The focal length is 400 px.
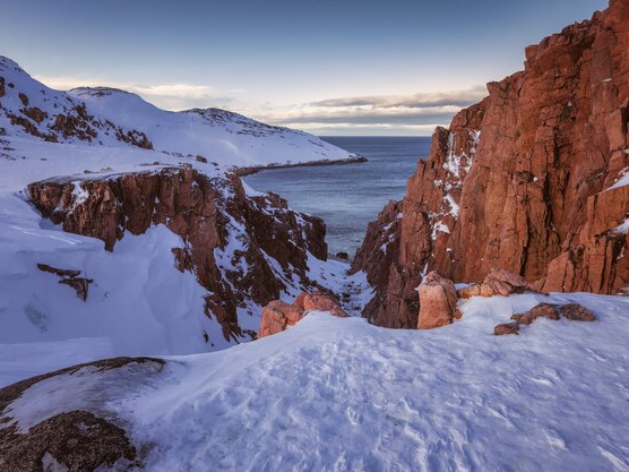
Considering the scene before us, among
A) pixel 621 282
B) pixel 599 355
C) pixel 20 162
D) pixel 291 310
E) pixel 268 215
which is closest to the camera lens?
pixel 599 355

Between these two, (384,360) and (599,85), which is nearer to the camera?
(384,360)

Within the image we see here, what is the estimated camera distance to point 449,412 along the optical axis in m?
6.87

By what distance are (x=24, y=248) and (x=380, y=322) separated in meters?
26.0

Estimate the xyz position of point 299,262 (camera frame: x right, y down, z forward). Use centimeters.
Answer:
(-190, 323, 4940)

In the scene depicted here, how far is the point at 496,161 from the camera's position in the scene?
31.1m

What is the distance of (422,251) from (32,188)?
104 ft

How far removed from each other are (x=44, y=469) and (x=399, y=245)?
130 feet

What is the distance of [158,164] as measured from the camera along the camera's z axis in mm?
37760

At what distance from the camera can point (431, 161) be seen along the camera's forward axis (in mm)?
39505

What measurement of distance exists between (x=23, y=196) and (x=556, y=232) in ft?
120

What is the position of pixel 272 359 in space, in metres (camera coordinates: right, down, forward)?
(-1.00, 2.91, 9.38)

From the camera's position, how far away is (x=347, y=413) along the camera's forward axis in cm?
698

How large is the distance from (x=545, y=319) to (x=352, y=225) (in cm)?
6328

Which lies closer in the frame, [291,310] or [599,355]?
[599,355]

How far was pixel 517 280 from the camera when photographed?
546 inches

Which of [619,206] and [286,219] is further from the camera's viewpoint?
[286,219]

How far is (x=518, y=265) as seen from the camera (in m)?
27.8

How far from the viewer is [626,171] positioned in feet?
66.5

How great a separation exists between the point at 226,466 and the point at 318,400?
2189mm

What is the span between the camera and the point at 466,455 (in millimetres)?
5829

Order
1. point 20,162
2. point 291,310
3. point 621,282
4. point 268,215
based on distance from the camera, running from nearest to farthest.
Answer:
point 291,310 < point 621,282 < point 20,162 < point 268,215

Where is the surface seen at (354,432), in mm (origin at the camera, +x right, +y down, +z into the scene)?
(650, 3188, 6457)
